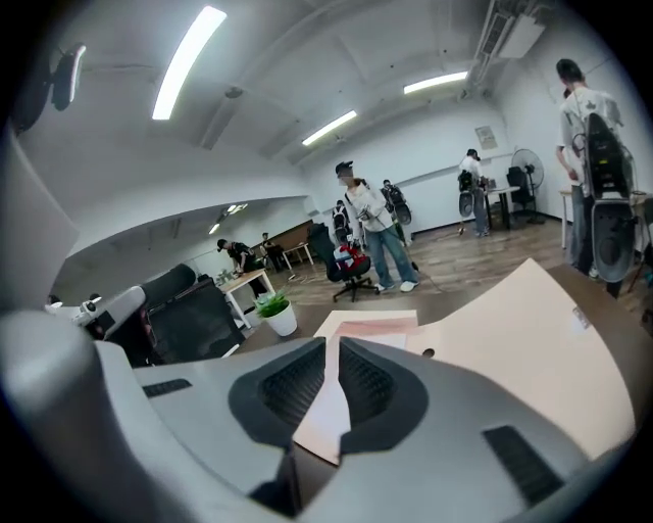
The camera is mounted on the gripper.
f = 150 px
how much farther pixel <277, 267> is than the sheet at <375, 331> - 19.2 feet
pixel <391, 274> vs pixel <245, 211> farther - pixel <245, 211>
pixel <269, 211> depth estimate - 19.3 feet
pixel <274, 176>–the sheet at <375, 331> distance - 14.4 feet
true distance pixel <277, 267> to pixel <269, 211> - 7.5 feet
